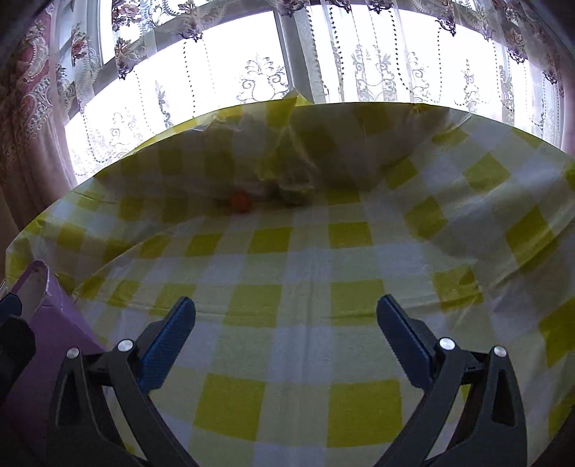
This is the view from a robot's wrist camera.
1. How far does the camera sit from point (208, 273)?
It's about 11.2 inches away.
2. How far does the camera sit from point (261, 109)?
It's about 12.6 inches away.
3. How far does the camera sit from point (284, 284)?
It's about 9.8 inches away.
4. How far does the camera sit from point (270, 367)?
It's about 6.7 inches away.
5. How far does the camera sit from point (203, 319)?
It's about 8.8 inches away.
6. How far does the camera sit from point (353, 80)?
It's about 13.5 inches away.
